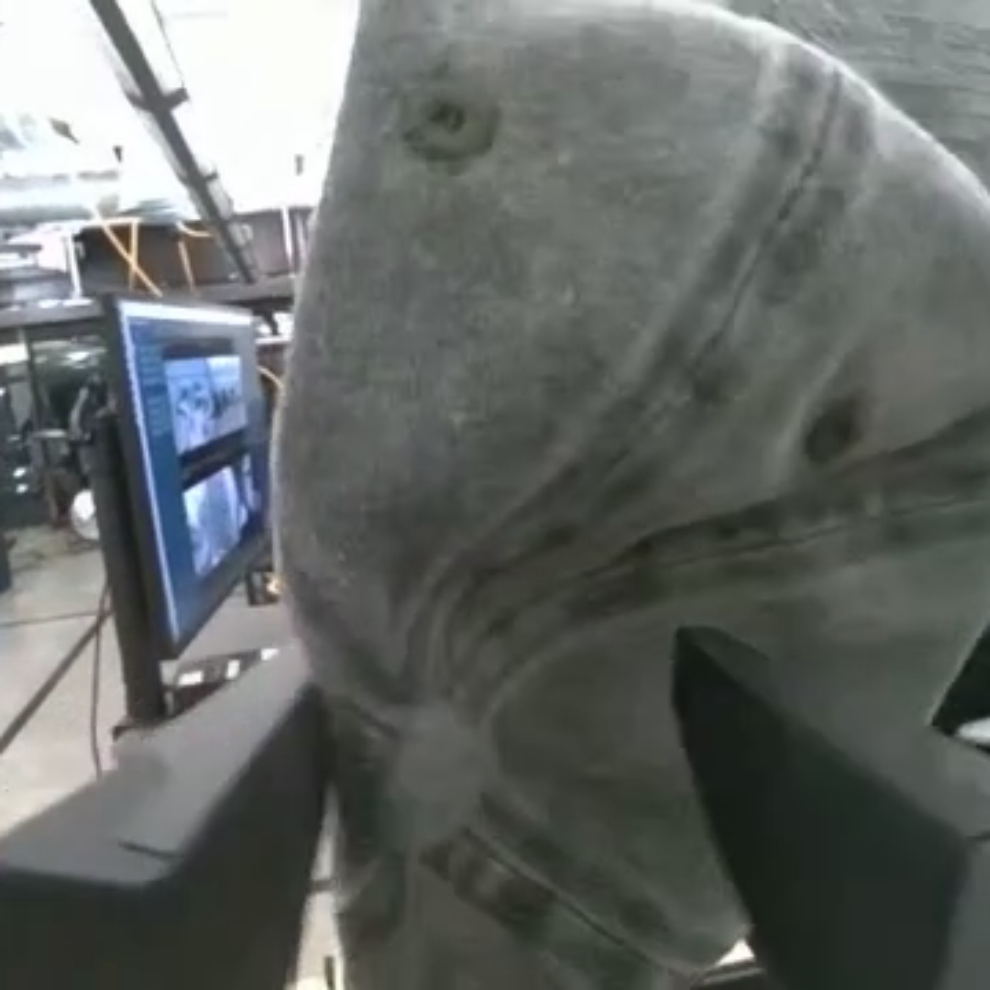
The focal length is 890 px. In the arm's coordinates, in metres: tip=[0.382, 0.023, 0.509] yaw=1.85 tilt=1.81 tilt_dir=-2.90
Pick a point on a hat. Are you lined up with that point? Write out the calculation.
Hat: at (680, 413)
Going straight down, the gripper lands at: (523, 875)
Offset right in the image: about 0.021 m
Offset up in the image: about -0.018 m (measured parallel to the ground, though from here the point appears above the landing spot)
Image right, in the arm's axes = (cos(yaw), sin(yaw)) = (cos(1.85), sin(1.85)) = (-0.276, 0.961)
Image up, in the arm's axes = (-sin(yaw), cos(yaw)) = (-0.961, -0.276)
Move = offset right * image right + offset up * image up = 0.021 * (-0.276, 0.961) + (-0.018) * (-0.961, -0.276) = (0.012, 0.025) m
Target = tip + move = (0.382, 0.023) + (0.012, 0.025) = (0.394, 0.048) m
Distance to move = sqrt(0.012^2 + 0.025^2) = 0.028 m
Lined up (within 0.02 m)? 0.028 >= 0.02, so no
